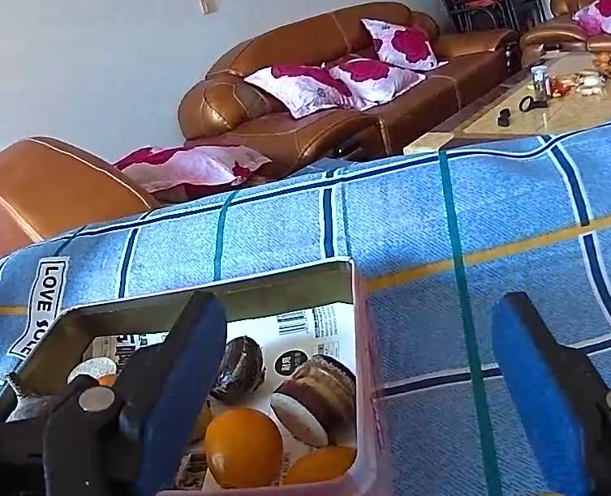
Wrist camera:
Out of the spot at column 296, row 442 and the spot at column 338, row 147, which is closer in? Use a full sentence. Of the spot at column 296, row 442 and the spot at column 338, row 147, the lower depth value goes to the spot at column 296, row 442.
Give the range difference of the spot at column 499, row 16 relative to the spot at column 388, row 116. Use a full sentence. The offset in depth of the spot at column 499, row 16 relative to the spot at column 388, row 116 is 1.10 metres.
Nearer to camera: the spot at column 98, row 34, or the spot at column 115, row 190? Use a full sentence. Of the spot at column 115, row 190 and the spot at column 98, row 34, the one nearer the lens is the spot at column 115, row 190.
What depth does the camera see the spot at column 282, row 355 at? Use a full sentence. The distance between the lens and the spot at column 282, row 355 is 0.28 metres.
